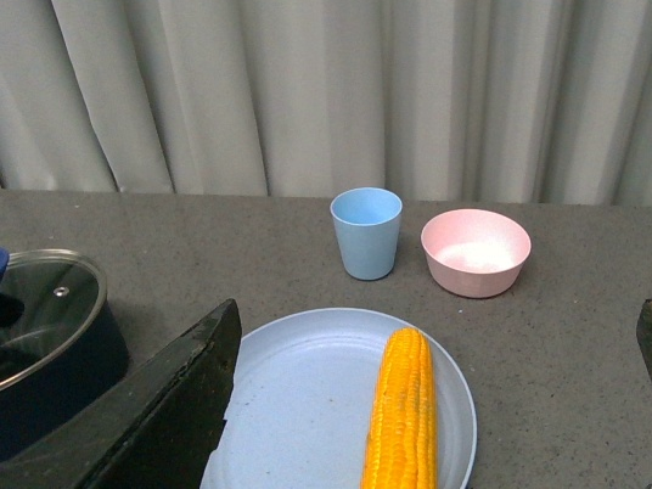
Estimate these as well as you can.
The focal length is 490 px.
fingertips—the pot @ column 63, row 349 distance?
Roughly 36.9 centimeters

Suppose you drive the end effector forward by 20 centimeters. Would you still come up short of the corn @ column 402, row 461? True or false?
False

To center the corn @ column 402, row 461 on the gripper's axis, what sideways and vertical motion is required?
0.1 centimeters to the left, 23.0 centimeters down

